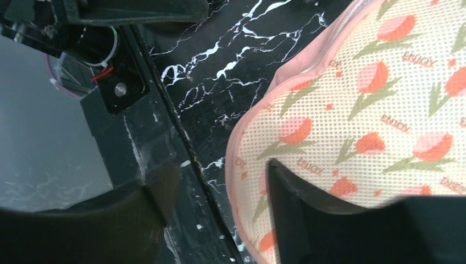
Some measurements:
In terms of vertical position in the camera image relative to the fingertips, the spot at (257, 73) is further up.
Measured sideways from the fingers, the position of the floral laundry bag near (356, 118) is 10.7 centimetres to the right.
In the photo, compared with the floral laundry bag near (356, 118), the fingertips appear lower.
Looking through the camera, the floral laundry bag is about 18.8 centimetres away.
